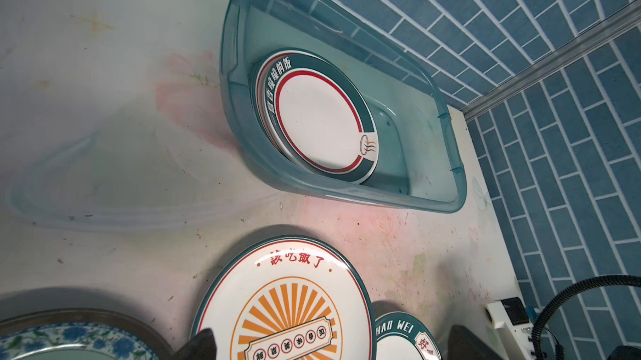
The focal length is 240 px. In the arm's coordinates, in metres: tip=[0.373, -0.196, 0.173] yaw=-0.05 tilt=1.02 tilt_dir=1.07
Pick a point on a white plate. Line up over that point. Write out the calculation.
White plate: pixel (284, 310)
Going straight down, the gripper lands at: (230, 317)
Error right in the picture ≈ 0.053 m
Error up in the picture ≈ 0.005 m
Picture right, in the arm's axes = (cos(yaw), sin(yaw)) = (cos(-0.05), sin(-0.05)) = (0.999, -0.050)
Picture up, in the arm's axes = (-sin(yaw), cos(yaw)) = (0.050, 0.999)
Move = error right · picture right + error up · picture up = 0.053 · (0.999, -0.050) + 0.005 · (0.050, 0.999) = (0.053, 0.002) m
Target = tip + move = (0.373, -0.196) + (0.053, 0.002) = (0.426, -0.194) m
Length of the move = √(0.053² + 0.002²) = 0.053 m
Lined up to begin with (within 0.02 m)? 0.053 ≥ 0.02, so no
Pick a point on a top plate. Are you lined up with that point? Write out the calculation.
Top plate: pixel (313, 108)
Going straight down, the gripper lands at: (230, 317)
Error right in the picture ≈ 0.067 m
Error up in the picture ≈ 0.246 m
Picture right, in the arm's axes = (cos(yaw), sin(yaw)) = (cos(-0.05), sin(-0.05)) = (0.999, -0.050)
Picture up, in the arm's axes = (-sin(yaw), cos(yaw)) = (0.050, 0.999)
Move = error right · picture right + error up · picture up = 0.067 · (0.999, -0.050) + 0.246 · (0.050, 0.999) = (0.079, 0.242) m
Target = tip + move = (0.373, -0.196) + (0.079, 0.242) = (0.452, 0.046) m
Length of the move = √(0.079² + 0.242²) = 0.255 m
Lined up (within 0.02 m)? 0.255 ≥ 0.02, so no
